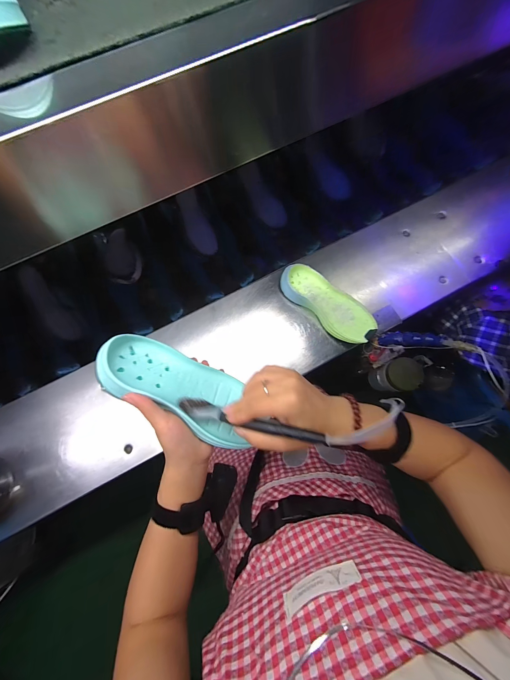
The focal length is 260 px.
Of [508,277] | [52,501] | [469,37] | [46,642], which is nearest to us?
[52,501]

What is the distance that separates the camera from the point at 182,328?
1.863ft

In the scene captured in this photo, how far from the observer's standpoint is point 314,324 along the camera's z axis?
57.5 centimetres

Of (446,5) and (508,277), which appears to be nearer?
(446,5)

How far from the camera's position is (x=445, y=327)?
0.796 m

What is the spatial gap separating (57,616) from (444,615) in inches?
72.22

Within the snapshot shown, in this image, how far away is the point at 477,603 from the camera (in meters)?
0.174

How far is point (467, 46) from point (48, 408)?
1.199 m

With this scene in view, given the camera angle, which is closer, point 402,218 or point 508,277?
point 402,218

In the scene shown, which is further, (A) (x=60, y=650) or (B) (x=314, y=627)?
(A) (x=60, y=650)

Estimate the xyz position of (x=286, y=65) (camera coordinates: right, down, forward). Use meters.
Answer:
(0.063, -0.552, 0.521)

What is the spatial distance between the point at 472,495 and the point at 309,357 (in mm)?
343

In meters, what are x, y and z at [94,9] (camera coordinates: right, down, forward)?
(-0.127, -0.261, 0.205)

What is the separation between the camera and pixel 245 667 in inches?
7.51

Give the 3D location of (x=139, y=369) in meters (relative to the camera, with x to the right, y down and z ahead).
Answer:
(-0.135, 0.034, 0.303)

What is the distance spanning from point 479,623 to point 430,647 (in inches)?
1.30

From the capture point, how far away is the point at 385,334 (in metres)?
0.534

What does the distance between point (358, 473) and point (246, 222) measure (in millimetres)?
607

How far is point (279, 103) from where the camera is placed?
0.564 metres

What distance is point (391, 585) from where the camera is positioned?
0.638ft

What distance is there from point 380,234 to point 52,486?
0.905 meters

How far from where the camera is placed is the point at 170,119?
44.5 centimetres

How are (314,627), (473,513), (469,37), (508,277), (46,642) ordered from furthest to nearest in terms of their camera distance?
1. (46,642)
2. (508,277)
3. (469,37)
4. (473,513)
5. (314,627)
